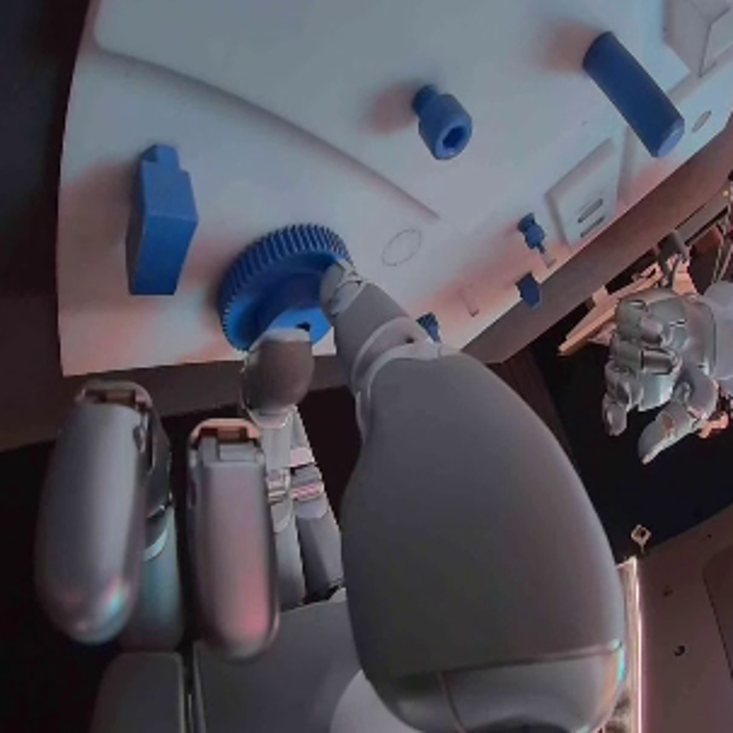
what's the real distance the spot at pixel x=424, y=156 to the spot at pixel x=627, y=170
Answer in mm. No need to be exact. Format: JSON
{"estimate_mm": 202}
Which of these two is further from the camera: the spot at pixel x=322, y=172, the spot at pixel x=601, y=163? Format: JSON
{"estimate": "spot at pixel x=601, y=163"}
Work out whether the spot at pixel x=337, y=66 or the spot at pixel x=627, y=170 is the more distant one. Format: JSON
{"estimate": "spot at pixel x=627, y=170"}
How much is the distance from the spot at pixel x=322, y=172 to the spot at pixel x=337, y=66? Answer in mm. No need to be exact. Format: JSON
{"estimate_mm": 38}
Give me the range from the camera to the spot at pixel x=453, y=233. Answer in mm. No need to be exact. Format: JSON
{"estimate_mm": 170}
